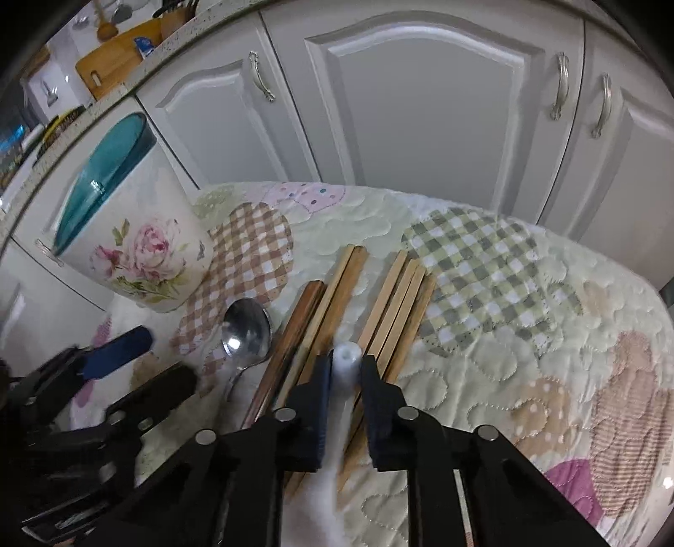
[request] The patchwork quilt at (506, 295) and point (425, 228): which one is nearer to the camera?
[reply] The patchwork quilt at (506, 295).
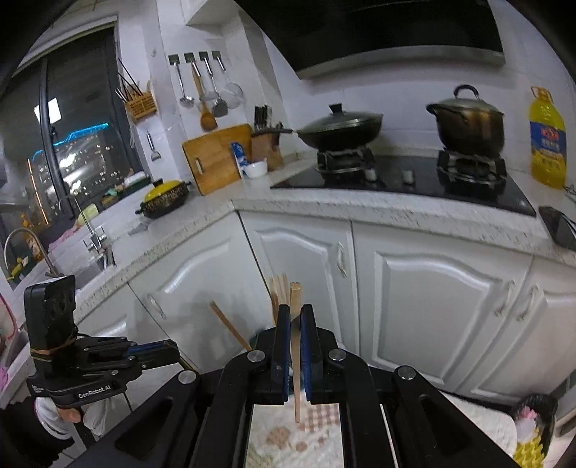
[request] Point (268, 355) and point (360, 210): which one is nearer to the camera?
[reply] Point (268, 355).
